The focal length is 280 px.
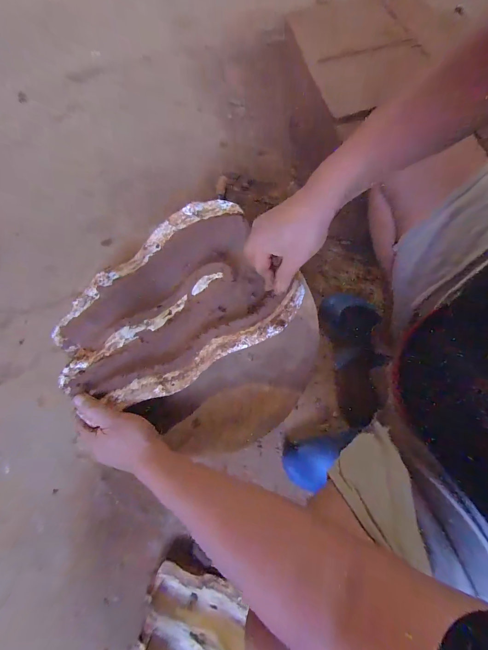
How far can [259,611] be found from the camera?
0.770 feet

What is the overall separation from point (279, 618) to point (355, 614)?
2.45 inches

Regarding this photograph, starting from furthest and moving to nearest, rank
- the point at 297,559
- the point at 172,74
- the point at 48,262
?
the point at 172,74 > the point at 48,262 > the point at 297,559

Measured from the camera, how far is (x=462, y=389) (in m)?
0.37

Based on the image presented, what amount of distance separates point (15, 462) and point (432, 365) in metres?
0.98

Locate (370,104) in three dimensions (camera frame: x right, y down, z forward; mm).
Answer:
(419, -730, 913)

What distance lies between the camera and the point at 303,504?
32.8cm

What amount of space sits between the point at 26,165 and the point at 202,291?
0.83m

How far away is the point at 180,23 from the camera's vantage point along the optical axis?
1.02 m

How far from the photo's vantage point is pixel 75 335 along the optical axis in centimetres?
39.3

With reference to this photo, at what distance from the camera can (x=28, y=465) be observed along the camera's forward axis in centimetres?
73.2

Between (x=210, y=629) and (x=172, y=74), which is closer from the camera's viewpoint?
(x=210, y=629)

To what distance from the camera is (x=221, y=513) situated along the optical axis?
1.025ft

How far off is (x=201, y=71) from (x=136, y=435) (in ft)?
4.06

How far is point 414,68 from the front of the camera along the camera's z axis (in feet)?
2.58

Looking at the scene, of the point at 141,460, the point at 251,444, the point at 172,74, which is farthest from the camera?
the point at 172,74

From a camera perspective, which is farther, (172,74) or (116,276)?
(172,74)

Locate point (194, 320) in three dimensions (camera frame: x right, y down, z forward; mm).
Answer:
(-72, -6, 404)

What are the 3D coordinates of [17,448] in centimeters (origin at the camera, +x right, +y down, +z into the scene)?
(-60.5, 33.1, 73.9)

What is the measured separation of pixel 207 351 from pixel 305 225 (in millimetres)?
216

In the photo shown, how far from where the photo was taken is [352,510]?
1.038ft

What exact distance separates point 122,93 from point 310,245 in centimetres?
107.5
